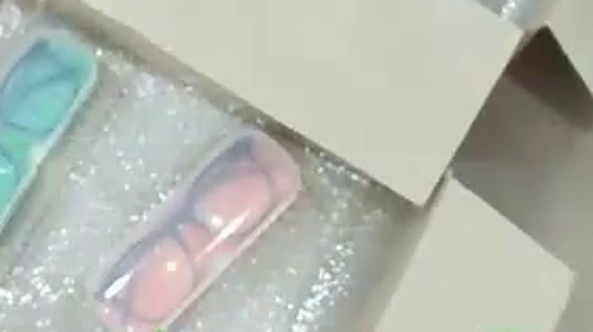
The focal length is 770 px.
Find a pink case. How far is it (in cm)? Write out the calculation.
Pixel: (202, 227)
Opposite edges: (119, 315), (282, 148)
Span in the image = sqrt((282 - 119)^2 + (315 - 148)^2) = 233 px
Actual span: about 16.1 cm
Depth = focal length * actual span / span in the image = 770 * 16.1 / 233 = 53.2 cm
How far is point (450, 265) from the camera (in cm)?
46.9
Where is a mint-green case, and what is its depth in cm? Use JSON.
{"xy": [13, 140], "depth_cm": 52.9}
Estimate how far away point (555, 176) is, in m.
0.538
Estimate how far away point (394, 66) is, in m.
0.470
